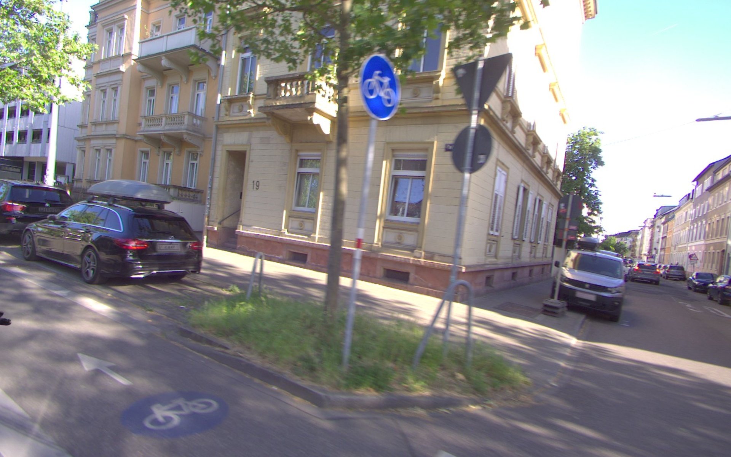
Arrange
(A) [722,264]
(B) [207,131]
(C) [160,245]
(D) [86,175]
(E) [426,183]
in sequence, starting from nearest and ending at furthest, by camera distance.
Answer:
1. (C) [160,245]
2. (E) [426,183]
3. (B) [207,131]
4. (D) [86,175]
5. (A) [722,264]

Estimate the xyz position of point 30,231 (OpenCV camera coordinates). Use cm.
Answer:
(-730, -16, 814)

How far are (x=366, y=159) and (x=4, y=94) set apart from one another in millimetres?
14719

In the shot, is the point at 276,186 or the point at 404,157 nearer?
the point at 404,157

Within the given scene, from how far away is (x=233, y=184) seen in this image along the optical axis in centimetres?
1445

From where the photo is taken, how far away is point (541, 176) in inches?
631

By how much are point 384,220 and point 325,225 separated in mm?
2042

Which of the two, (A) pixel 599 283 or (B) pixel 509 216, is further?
(B) pixel 509 216

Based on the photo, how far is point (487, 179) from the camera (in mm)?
10211

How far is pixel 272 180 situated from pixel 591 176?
22.2 meters

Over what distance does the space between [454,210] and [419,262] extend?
1.55m

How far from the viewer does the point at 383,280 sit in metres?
10.2

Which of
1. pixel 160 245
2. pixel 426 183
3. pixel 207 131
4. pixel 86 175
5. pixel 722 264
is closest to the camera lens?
pixel 160 245

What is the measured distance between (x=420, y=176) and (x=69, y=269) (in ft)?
27.2

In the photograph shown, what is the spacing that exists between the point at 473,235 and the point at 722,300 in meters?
20.2

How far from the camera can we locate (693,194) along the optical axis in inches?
2345

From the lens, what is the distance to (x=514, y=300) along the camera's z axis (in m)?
11.0

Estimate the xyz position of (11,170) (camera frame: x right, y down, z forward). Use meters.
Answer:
(-43.92, -8.17, 46.33)

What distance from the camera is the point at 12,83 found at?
39.5 feet

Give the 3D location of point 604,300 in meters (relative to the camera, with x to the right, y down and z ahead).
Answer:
(6.29, 1.58, 9.98)

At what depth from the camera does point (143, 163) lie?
81.0ft

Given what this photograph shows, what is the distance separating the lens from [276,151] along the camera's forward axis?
12519 millimetres

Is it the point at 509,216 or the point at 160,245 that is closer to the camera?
the point at 160,245
